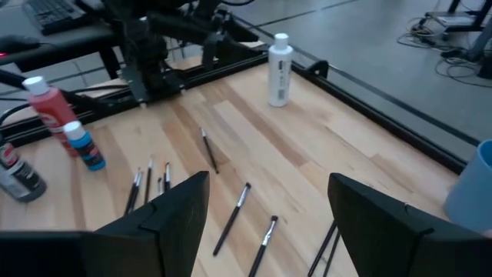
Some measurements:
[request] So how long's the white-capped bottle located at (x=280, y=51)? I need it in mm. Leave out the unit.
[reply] 163
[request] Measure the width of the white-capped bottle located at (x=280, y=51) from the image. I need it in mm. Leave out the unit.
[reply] 44
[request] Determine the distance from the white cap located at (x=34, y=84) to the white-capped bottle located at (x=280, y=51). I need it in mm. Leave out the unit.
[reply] 443
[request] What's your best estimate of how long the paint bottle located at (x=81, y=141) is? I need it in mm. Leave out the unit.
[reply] 103
